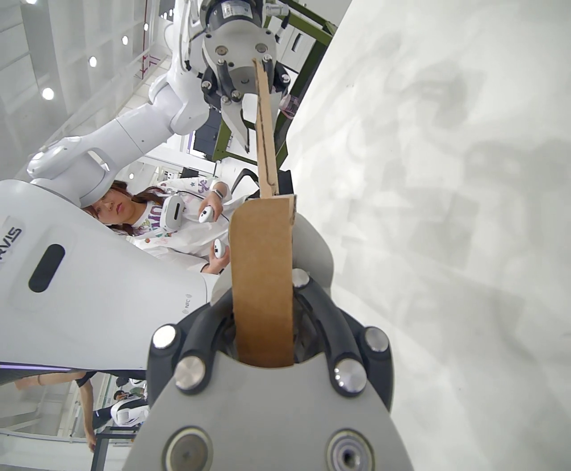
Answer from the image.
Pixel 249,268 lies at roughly 3.1 inches from the camera.
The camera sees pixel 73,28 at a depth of 125.8 inches.
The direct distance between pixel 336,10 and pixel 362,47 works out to 42.8 inches.
